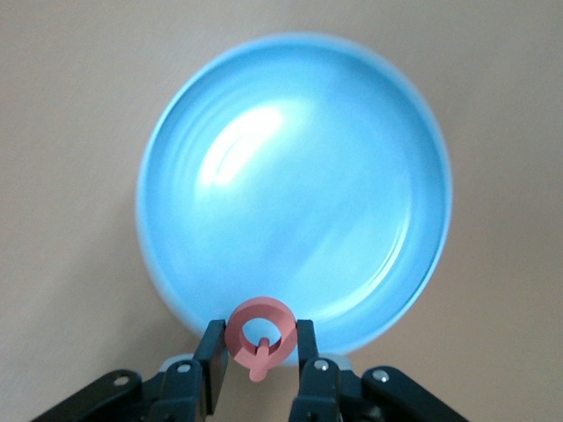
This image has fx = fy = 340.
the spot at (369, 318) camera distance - 9.0 inches.
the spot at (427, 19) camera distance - 9.6 inches.
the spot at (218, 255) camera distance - 8.5 inches.
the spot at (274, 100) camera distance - 8.5 inches.
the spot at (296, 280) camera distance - 9.0 inches.
